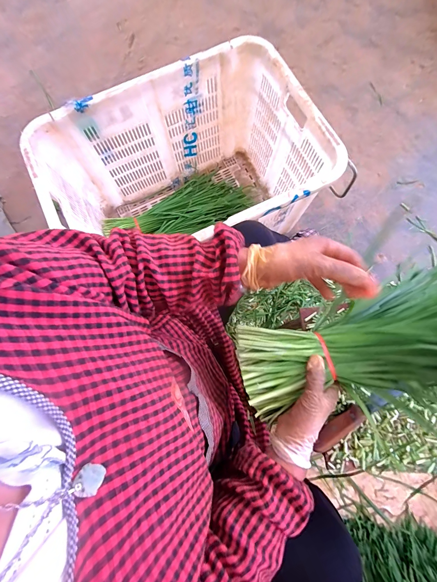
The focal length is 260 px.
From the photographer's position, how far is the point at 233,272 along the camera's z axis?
0.294 m

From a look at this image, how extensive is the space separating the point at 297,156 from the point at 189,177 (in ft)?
1.274

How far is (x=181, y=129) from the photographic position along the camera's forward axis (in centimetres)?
80.7

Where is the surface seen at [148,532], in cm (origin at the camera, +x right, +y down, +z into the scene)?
(-5.8, 20.1, 21.6)

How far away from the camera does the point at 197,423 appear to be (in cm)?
35.7

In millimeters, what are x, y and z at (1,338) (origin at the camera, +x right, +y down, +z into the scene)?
(-151, 33, 181)

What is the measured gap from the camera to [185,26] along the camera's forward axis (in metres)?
1.105

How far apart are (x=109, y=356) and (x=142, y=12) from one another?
60.01 inches

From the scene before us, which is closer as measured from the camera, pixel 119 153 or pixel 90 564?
pixel 90 564

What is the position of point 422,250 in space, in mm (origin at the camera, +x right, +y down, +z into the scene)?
(676, -134, 857)

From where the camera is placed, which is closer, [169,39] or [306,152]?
[306,152]

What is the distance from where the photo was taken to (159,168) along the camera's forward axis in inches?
35.18

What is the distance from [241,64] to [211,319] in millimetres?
693

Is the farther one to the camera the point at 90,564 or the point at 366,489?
the point at 366,489

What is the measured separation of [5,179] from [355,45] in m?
1.463

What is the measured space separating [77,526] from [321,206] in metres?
0.987

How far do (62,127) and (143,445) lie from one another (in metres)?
0.741

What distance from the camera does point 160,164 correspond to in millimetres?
884

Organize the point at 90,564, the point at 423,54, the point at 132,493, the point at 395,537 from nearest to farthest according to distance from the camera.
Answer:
1. the point at 90,564
2. the point at 132,493
3. the point at 395,537
4. the point at 423,54

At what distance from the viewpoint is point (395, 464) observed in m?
0.473

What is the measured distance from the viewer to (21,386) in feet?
0.555

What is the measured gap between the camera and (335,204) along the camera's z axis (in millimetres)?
924

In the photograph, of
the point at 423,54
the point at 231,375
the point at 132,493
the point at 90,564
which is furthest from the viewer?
the point at 423,54
